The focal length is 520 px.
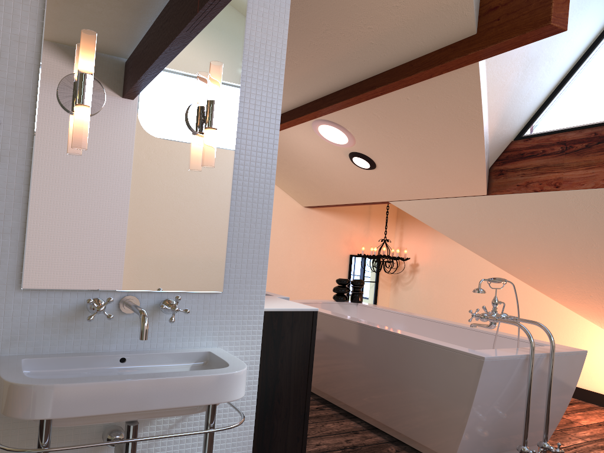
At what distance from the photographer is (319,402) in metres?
3.77

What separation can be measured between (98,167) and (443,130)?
227cm

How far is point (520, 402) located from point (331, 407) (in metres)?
1.39

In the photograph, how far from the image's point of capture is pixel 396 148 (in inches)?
146

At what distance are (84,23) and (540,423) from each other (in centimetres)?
286

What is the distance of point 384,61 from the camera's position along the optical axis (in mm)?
2853

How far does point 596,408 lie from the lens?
4.11m

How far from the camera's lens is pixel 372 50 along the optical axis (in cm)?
282

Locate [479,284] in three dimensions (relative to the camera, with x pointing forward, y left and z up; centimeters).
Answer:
(281, -95, -20)

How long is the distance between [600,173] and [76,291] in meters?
2.79

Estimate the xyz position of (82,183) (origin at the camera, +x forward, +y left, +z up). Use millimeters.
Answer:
(1538, 645, 187)

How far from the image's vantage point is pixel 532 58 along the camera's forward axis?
9.63 feet

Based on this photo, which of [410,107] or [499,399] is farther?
[410,107]

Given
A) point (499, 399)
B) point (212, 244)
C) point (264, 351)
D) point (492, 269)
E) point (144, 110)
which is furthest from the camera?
point (492, 269)

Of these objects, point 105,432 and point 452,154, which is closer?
point 105,432

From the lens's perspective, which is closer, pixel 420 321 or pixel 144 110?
pixel 144 110

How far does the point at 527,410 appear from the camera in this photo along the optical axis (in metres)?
2.58

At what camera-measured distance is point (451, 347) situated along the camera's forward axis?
2.64 metres

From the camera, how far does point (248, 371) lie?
1855mm

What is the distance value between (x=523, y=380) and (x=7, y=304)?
2327 millimetres

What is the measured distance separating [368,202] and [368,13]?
2.38 m

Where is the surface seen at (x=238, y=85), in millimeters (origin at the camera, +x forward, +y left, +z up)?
(1776, 215, 551)

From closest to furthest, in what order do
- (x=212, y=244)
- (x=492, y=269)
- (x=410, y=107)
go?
(x=212, y=244) → (x=410, y=107) → (x=492, y=269)
